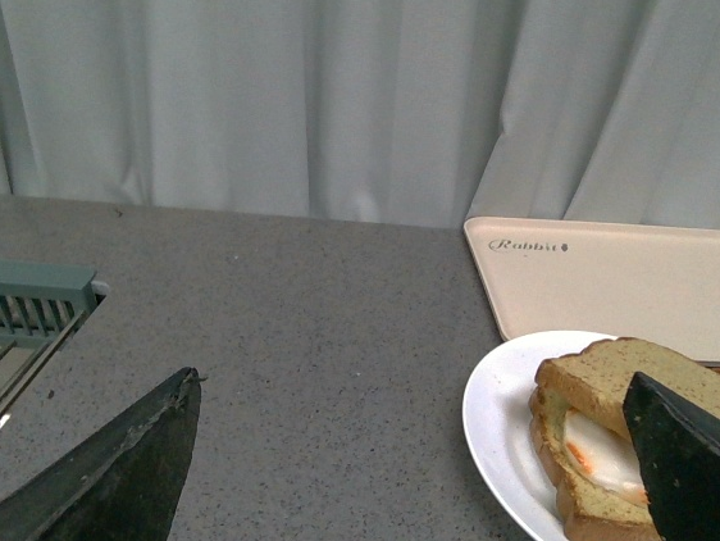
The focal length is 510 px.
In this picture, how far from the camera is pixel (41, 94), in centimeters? The camera is separated from pixel (41, 94) by 61.9 centimeters.
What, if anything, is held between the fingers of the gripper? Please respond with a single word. Nothing
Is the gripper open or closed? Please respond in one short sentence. The gripper is open.
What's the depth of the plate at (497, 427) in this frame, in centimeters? Looking through the camera, the plate at (497, 427) is about 35.7 centimeters away.
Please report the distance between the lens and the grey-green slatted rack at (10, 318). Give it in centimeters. The image puts the grey-green slatted rack at (10, 318) at a depth of 52.0 centimeters.
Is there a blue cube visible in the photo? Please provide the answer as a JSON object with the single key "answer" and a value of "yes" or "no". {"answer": "no"}
